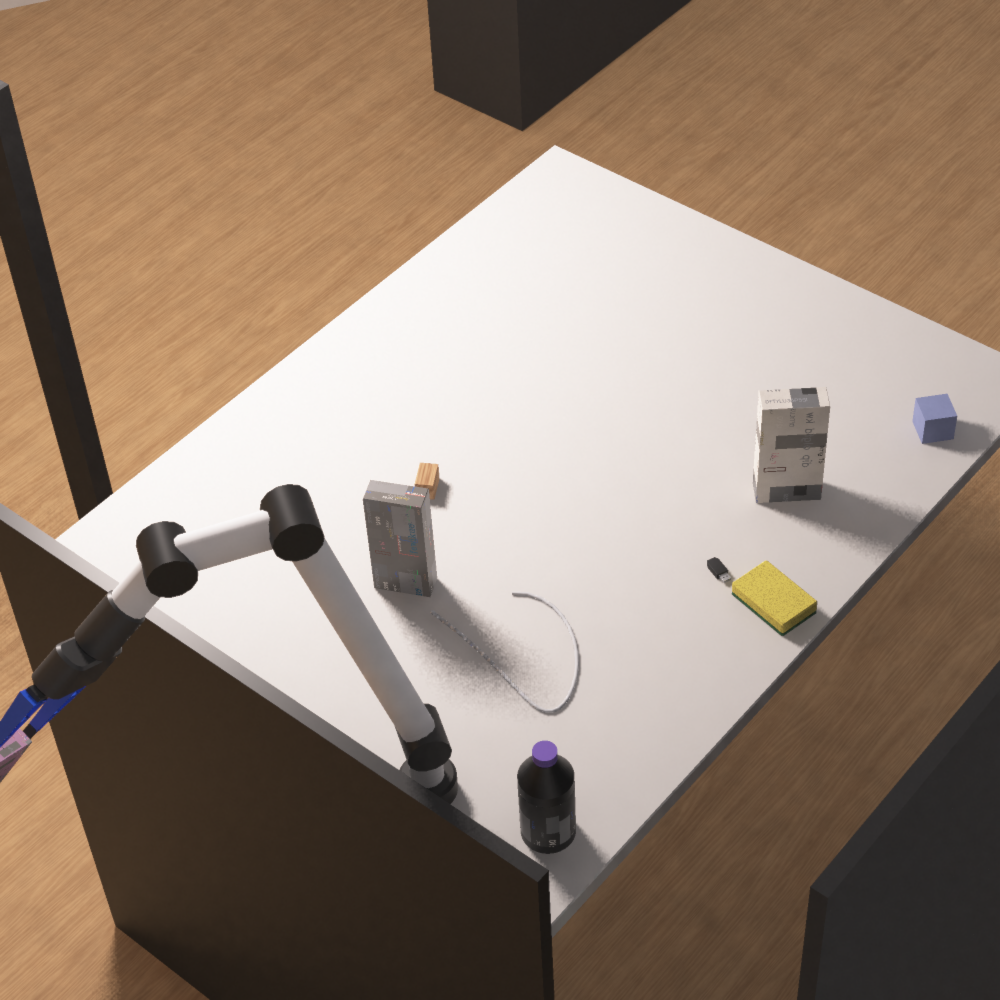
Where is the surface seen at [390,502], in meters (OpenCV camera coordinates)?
(-0.142, 0.003, 2.732)

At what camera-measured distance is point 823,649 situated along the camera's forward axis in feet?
12.866

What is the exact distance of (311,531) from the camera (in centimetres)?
219.7

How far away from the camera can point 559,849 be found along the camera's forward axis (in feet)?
8.395

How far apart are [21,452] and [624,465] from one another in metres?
1.800

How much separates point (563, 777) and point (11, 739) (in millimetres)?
638

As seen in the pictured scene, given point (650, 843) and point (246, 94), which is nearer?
point (650, 843)

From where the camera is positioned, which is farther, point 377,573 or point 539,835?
point 377,573

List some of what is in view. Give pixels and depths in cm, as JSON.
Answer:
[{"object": "box", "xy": [790, 444], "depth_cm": 286.3}]

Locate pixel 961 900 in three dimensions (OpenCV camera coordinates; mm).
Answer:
(536, 465, 2439)

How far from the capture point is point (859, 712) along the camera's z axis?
150.29 inches

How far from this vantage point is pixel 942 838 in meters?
2.225

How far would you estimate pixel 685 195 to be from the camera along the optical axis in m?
4.861

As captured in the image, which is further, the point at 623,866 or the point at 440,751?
the point at 623,866

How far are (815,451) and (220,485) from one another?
0.846m

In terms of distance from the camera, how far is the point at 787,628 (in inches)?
109.18

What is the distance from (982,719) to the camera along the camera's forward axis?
2129 millimetres

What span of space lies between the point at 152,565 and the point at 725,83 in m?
3.273
